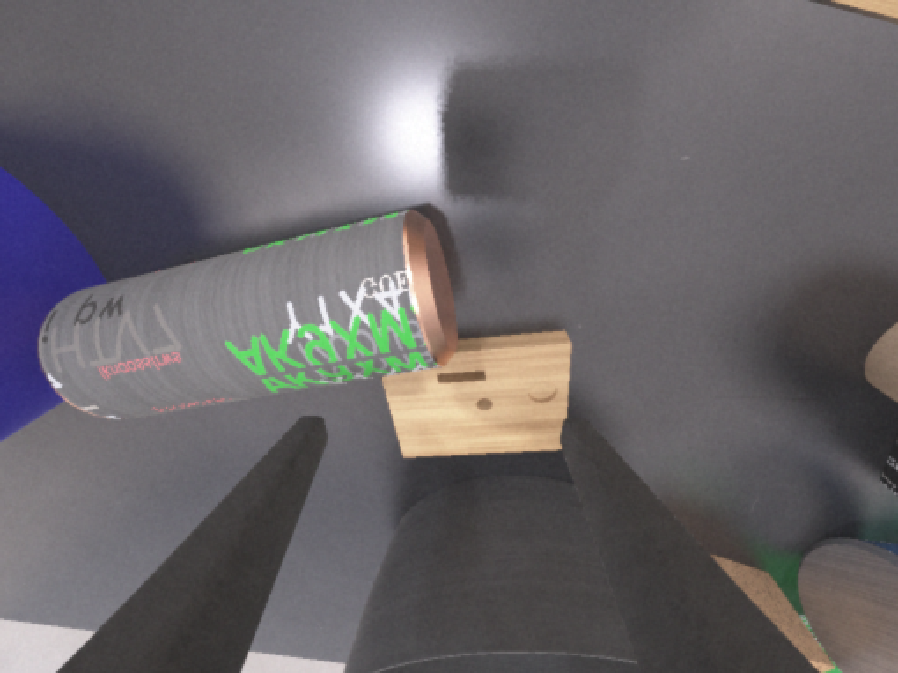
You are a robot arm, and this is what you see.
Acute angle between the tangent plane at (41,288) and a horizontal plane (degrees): 90
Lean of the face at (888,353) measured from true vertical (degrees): 5
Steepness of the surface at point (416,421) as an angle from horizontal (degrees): 0
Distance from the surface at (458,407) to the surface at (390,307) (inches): 3
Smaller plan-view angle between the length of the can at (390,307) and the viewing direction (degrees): 72
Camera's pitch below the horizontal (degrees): 60
